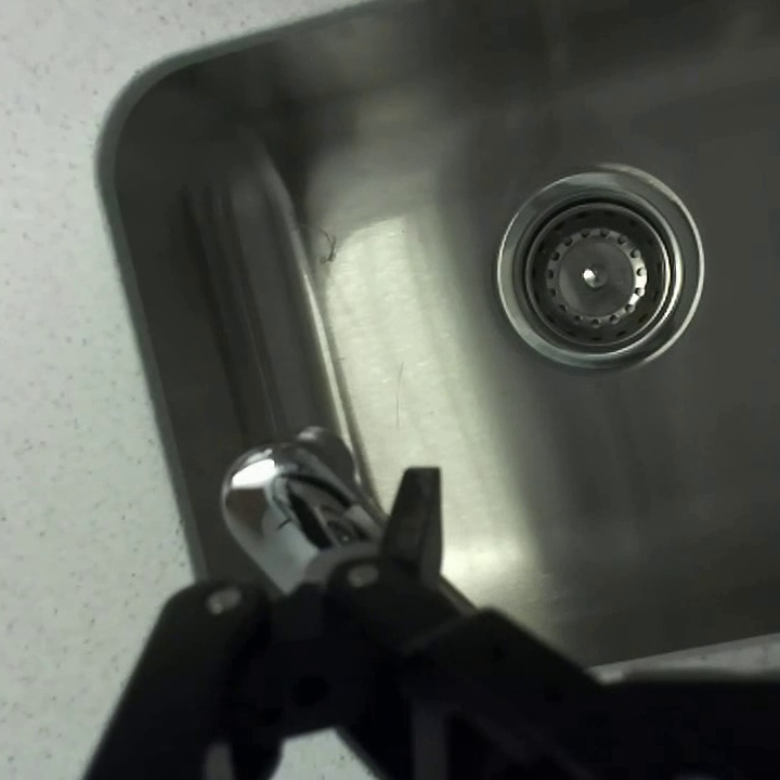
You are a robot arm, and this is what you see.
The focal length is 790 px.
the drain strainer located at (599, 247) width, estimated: 114 mm
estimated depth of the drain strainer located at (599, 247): 464 mm
